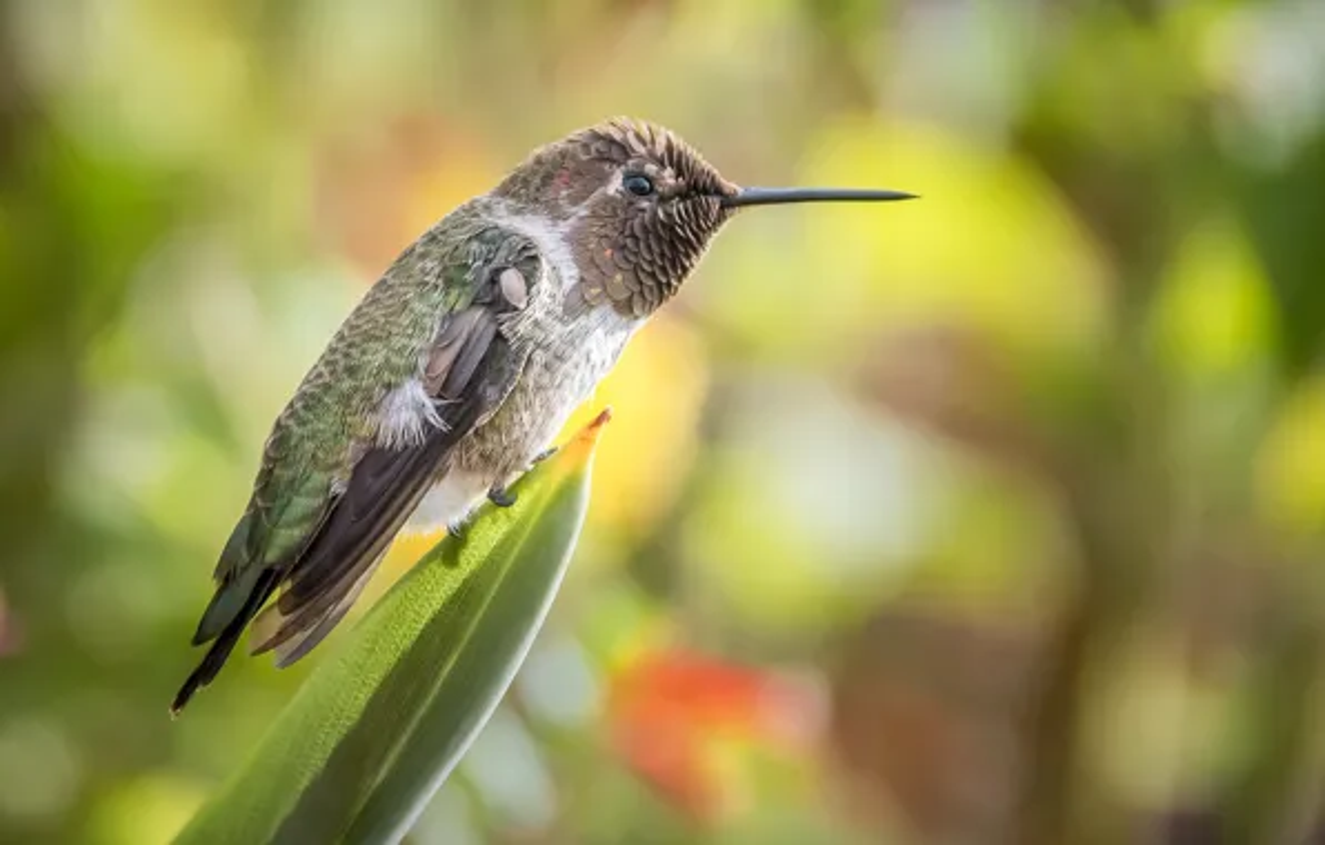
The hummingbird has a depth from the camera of 23 cm.
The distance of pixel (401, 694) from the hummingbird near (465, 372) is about 3 cm.
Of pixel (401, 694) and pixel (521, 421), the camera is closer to pixel (401, 694).
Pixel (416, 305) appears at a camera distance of 24 cm.
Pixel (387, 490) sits 22 cm from the camera.
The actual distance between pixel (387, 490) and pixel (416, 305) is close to 3 cm.
